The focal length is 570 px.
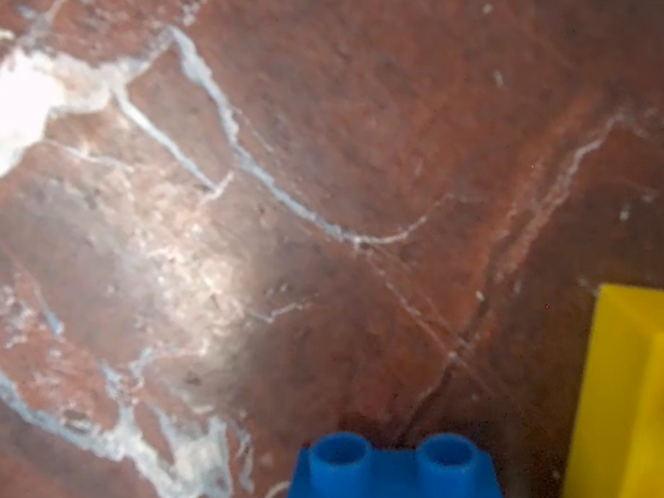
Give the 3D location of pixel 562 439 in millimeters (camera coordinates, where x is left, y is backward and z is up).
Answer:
(-38, -93, -29)

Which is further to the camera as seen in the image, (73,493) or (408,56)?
(73,493)

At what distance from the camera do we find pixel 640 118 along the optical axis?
0.079 metres

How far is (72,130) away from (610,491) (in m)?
0.090

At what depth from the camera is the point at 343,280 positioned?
0.090 m

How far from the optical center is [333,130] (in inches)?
3.32

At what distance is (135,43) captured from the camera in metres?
0.084

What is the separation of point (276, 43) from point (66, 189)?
0.038 metres

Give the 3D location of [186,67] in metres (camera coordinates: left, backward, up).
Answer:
(0.021, -0.084, 0.025)

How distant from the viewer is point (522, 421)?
93mm

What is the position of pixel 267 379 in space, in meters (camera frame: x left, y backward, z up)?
(0.010, -0.095, -0.020)

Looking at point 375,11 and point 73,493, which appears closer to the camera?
point 375,11

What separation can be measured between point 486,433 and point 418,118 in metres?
0.049

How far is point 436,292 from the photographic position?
0.089 meters

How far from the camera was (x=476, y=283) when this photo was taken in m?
0.088

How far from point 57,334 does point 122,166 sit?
28mm

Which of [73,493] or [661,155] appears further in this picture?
[73,493]

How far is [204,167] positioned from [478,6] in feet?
0.149

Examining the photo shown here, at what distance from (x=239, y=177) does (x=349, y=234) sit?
1.8 centimetres

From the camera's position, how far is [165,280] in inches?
3.65

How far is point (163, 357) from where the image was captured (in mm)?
96
